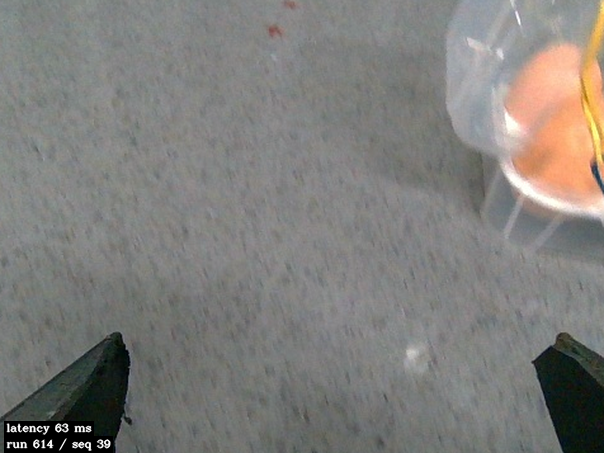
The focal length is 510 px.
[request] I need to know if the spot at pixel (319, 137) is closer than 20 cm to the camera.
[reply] no
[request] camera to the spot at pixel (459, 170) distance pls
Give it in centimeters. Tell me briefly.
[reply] I'd say 26.0 cm.
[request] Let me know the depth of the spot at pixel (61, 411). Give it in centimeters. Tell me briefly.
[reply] 7.3 cm from the camera.
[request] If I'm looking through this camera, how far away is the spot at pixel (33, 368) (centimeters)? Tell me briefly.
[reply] 16.7 cm.
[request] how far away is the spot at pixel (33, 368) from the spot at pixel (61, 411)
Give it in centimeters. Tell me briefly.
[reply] roughly 11.1 cm
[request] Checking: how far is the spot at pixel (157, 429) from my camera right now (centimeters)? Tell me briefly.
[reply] Close to 15.6 cm.
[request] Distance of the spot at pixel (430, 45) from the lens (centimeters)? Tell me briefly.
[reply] 35.9 cm.
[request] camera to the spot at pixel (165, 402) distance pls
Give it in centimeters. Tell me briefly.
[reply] That's 16.3 cm.
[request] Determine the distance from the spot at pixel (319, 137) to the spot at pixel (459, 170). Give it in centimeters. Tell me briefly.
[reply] Roughly 7.4 cm in a straight line.
